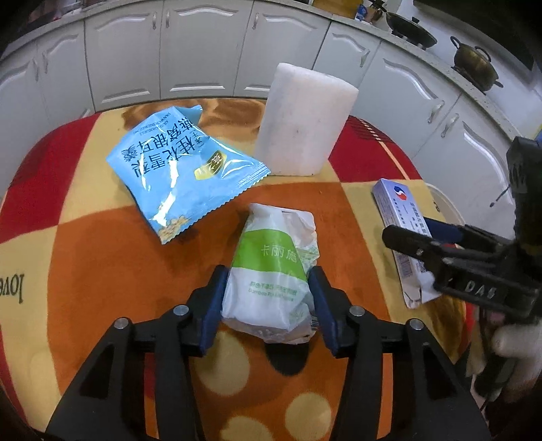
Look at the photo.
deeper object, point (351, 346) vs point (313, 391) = point (313, 391)
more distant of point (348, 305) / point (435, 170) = point (435, 170)
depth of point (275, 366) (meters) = 0.097
